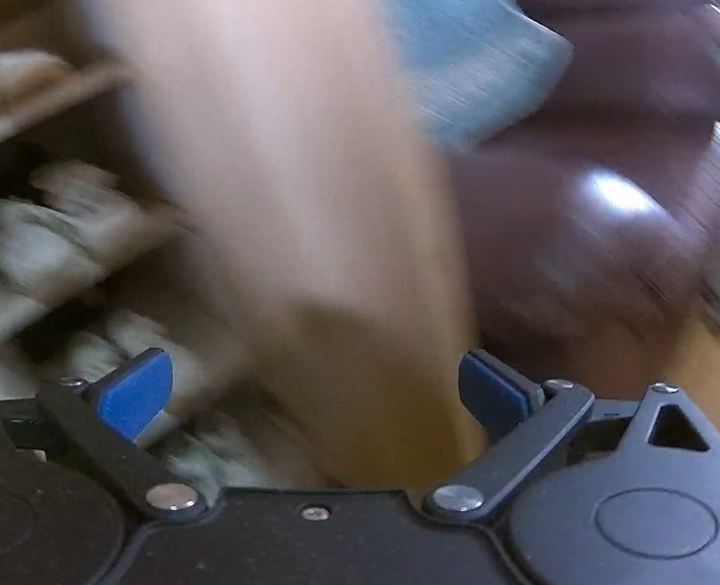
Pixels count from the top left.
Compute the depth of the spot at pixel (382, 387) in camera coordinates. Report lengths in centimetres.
around 40.1 centimetres
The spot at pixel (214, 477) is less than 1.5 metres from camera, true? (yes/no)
yes
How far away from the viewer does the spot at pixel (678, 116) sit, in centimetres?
around 73.0 centimetres
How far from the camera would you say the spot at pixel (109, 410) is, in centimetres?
around 8.8 centimetres
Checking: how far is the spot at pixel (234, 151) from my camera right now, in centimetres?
around 34.4 centimetres
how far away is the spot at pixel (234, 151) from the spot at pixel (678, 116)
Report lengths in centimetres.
around 83.7 centimetres
